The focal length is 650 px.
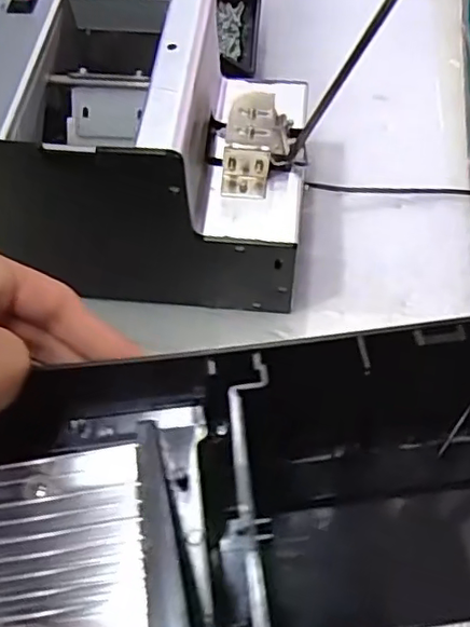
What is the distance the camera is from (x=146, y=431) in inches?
9.41

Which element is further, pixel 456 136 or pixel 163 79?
pixel 456 136

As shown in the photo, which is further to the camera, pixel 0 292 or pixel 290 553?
pixel 290 553

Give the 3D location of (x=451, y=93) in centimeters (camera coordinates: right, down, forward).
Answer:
(16.7, -17.0, 49.2)

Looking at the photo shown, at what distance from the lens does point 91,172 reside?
30.0 cm

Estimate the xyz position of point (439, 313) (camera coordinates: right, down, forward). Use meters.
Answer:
(0.123, 0.000, 0.394)

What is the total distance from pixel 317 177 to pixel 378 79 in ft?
0.344

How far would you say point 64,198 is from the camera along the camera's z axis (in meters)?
0.319

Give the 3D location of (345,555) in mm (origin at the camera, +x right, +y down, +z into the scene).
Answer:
(55, 119, 331)

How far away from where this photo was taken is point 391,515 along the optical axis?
34.1 cm

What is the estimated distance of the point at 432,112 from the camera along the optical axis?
1.569 ft

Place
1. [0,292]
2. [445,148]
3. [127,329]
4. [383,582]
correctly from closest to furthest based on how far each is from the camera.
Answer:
[0,292] → [383,582] → [127,329] → [445,148]

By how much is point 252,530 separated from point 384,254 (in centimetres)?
24.8

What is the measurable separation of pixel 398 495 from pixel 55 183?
9.24 inches

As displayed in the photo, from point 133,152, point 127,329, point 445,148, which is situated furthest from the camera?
point 445,148

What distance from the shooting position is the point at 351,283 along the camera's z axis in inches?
16.11

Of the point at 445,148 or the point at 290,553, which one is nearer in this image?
the point at 290,553

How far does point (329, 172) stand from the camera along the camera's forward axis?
0.449 m

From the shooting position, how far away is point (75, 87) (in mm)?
333

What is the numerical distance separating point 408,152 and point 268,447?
24.4 cm

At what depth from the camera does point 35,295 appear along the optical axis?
24.3cm

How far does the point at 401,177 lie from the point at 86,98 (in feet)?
0.739

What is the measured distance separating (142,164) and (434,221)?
221 mm
